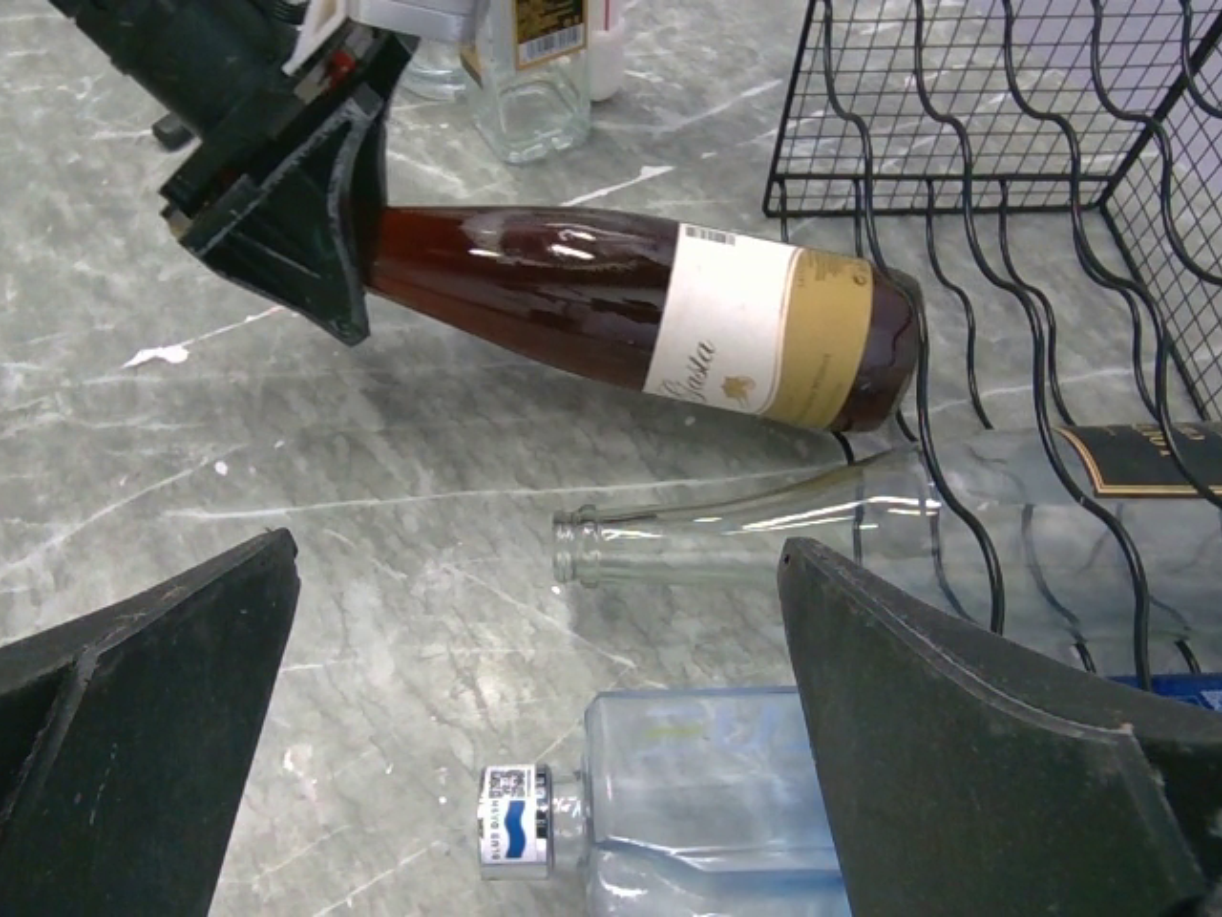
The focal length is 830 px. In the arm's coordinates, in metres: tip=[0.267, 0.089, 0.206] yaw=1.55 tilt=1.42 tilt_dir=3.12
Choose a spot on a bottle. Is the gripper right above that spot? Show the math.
Bottle: at (694, 314)
Spot straight below the gripper: (557, 774)
Gap right in the image ≈ 0.056 m
Gap up in the image ≈ 0.162 m
Image right, in the arm's axes = (cos(yaw), sin(yaw)) = (cos(1.55), sin(1.55)) = (0.021, 1.000)
Image up, in the arm's axes = (-sin(yaw), cos(yaw)) = (-1.000, 0.021)
Move = gap right × image right + gap up × image up = 0.056 × (0.021, 1.000) + 0.162 × (-1.000, 0.021) = (-0.161, 0.059) m
Target = tip + move = (0.267, 0.089) + (-0.161, 0.059) = (0.106, 0.148) m
Length of the move = √((-0.161)² + 0.059²) = 0.171 m
Lined up (within 0.02 m)? 0.171 ≥ 0.02, so no
